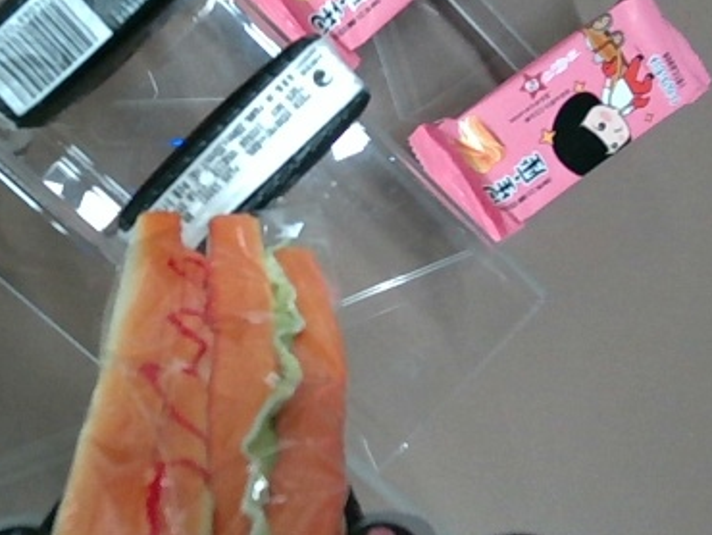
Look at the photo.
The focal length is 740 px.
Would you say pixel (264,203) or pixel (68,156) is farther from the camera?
pixel (68,156)
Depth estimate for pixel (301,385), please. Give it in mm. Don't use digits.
one hundred twenty millimetres
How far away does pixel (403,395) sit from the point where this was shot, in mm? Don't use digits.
three hundred sixty-eight millimetres
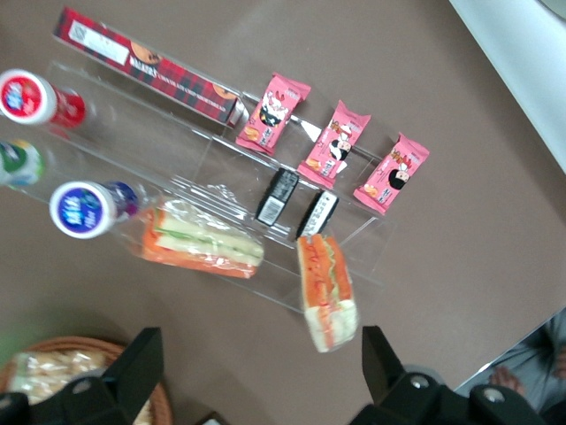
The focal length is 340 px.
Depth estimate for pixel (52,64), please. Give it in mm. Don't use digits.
five hundred twenty-one millimetres
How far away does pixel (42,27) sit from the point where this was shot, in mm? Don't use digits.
five hundred sixteen millimetres
